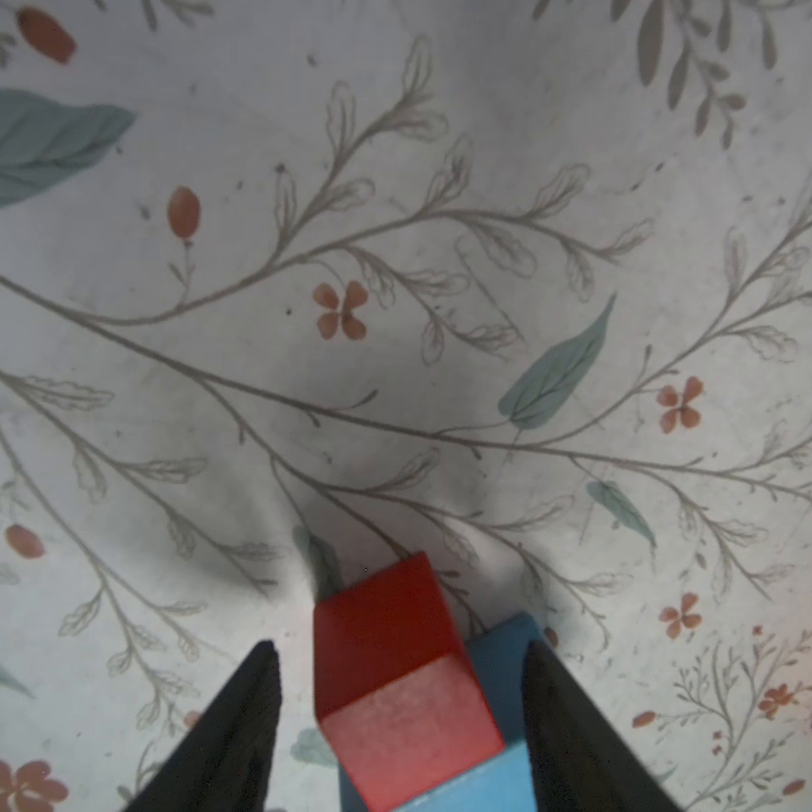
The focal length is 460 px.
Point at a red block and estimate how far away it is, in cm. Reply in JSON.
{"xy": [404, 717], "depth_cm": 8.7}
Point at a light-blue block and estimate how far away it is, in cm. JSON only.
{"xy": [503, 647], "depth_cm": 11.6}
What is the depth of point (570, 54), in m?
0.09
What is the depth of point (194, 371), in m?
0.09
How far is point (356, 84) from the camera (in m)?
0.08
